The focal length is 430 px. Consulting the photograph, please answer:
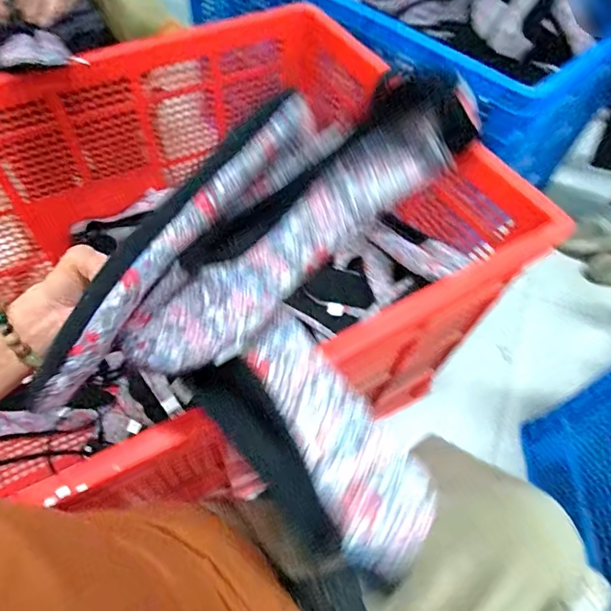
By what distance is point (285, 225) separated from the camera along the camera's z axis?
261mm

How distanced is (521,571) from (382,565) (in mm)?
165

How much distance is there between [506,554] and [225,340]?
26.9 centimetres

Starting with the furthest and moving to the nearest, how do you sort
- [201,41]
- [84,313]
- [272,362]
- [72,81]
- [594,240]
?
[594,240]
[201,41]
[72,81]
[272,362]
[84,313]

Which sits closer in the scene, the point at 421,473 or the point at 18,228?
the point at 421,473

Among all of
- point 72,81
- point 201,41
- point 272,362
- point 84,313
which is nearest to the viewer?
point 84,313

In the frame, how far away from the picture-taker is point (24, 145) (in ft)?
2.431

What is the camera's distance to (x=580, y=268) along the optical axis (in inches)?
50.52

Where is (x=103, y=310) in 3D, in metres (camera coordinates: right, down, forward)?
(-0.115, 0.003, 0.240)

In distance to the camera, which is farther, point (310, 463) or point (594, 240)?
point (594, 240)

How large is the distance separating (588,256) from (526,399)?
0.528 metres

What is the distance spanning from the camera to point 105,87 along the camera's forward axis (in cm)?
72.9

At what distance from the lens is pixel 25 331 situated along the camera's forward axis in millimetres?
326

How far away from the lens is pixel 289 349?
0.290 meters

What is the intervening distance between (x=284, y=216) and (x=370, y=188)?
0.172 ft

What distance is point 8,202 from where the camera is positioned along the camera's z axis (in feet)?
2.645

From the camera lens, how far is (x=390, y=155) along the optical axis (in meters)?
0.253

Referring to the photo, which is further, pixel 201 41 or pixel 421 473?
pixel 201 41

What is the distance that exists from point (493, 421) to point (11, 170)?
1085mm

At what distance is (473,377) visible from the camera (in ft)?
3.334

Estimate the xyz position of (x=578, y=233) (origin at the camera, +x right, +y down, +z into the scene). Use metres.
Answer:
(0.764, -0.198, 1.285)

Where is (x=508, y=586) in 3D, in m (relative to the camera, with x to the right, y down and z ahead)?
(0.153, 0.214, 0.326)

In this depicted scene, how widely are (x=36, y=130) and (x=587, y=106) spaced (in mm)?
1237
